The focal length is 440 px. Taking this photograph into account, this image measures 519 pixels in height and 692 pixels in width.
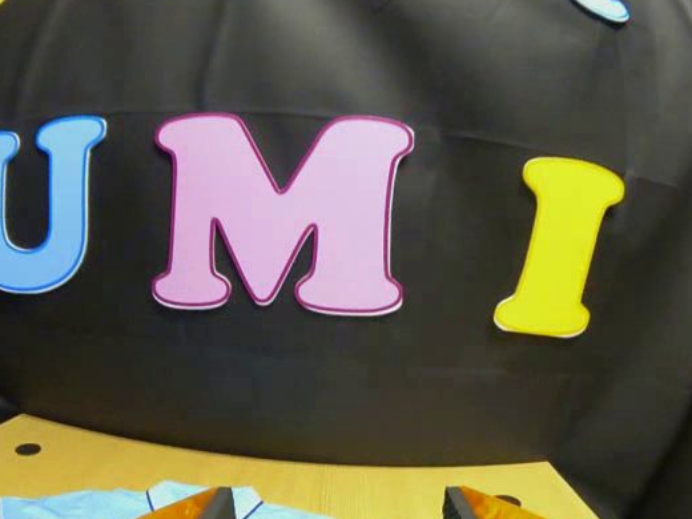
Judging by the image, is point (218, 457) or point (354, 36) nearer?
point (354, 36)

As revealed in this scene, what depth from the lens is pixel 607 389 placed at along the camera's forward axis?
0.622 metres

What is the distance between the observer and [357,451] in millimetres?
662

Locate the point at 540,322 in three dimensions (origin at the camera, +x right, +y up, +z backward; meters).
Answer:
(0.302, -0.104, -0.606)

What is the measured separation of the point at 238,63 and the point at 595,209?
59.5 cm

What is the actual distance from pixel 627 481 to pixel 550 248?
0.583 meters

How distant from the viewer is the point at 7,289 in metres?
0.555

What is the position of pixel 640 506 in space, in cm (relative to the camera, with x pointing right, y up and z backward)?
(60.8, -53.9, -56.9)

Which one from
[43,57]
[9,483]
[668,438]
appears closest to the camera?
[9,483]

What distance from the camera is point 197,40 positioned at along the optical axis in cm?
55.6

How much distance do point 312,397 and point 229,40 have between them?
0.643 metres

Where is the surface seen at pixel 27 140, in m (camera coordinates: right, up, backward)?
(-0.521, 0.243, -0.539)

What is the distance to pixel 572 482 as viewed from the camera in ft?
2.119

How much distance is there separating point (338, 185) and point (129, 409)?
0.565 m

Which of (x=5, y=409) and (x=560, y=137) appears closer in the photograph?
(x=560, y=137)

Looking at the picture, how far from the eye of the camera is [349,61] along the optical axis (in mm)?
571

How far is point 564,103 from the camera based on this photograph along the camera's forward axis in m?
0.581

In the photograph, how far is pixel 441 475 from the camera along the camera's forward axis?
2.081 ft

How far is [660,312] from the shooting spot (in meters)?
0.603

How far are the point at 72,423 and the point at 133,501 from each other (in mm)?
321

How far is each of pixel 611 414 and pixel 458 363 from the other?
0.342 metres

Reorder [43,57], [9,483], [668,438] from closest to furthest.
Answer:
[9,483], [43,57], [668,438]
